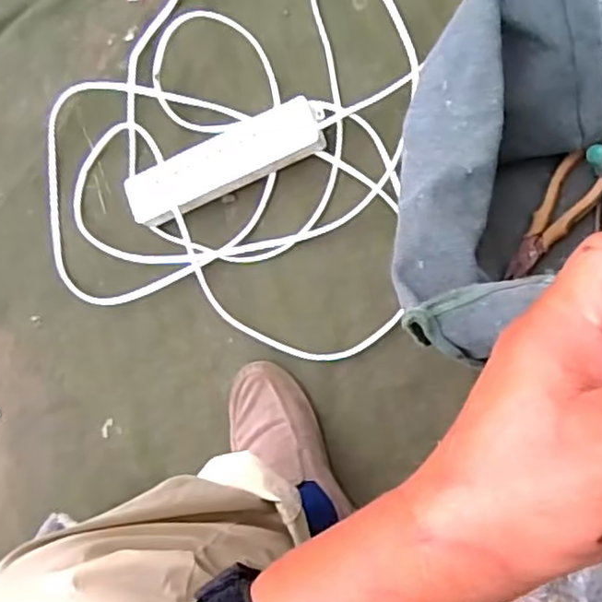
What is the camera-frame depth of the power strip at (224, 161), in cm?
75.2
